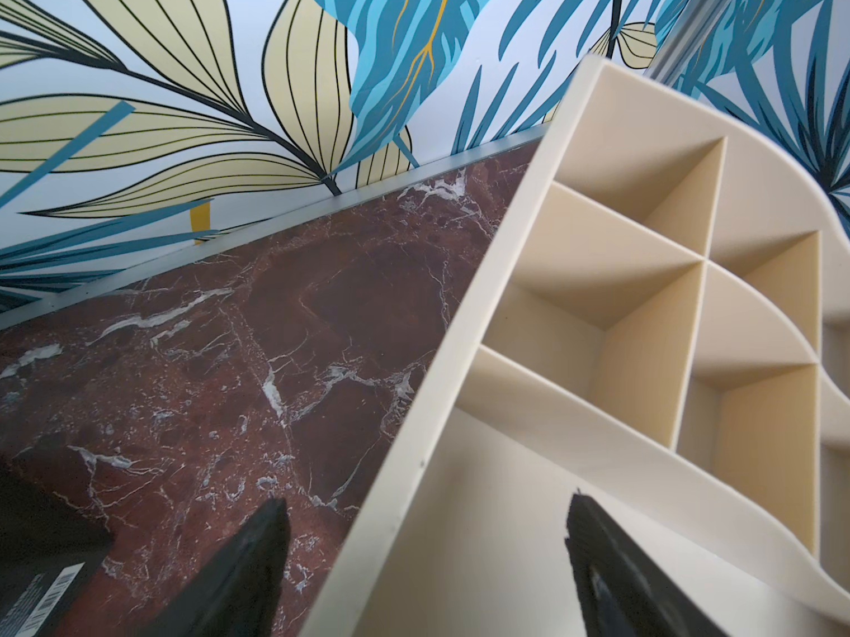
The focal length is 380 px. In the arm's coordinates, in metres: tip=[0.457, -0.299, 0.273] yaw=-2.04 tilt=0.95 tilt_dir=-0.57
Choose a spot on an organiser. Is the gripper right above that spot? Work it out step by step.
Organiser: pixel (682, 361)
Where the gripper would land: (413, 511)
Gap right in the picture ≈ 0.079 m
Gap up in the picture ≈ 0.038 m
Picture right, in the arm's axes = (cos(yaw), sin(yaw)) = (cos(-2.04), sin(-2.04)) = (-0.452, -0.892)
Picture up, in the arm's axes = (-sin(yaw), cos(yaw)) = (0.892, -0.452)
Move = gap right * picture right + gap up * picture up = 0.079 * (-0.452, -0.892) + 0.038 * (0.892, -0.452) = (-0.002, -0.088) m
New position = tip + move = (0.457, -0.299) + (-0.002, -0.088) = (0.455, -0.387) m
Length of the move = sqrt((-0.002)^2 + (-0.088)^2) = 0.088 m
Lined up (within 0.02 m)? 0.088 >= 0.02, so no
